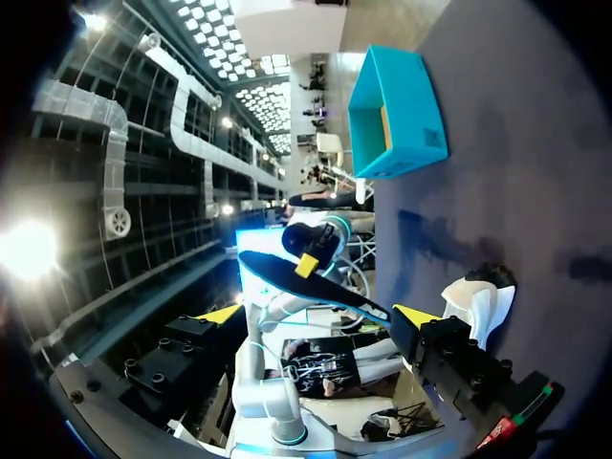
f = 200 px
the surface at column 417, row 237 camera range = 1.8 ft
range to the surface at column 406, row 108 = 1.1 ft
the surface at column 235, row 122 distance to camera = 20.2 ft
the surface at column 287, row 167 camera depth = 23.1 ft
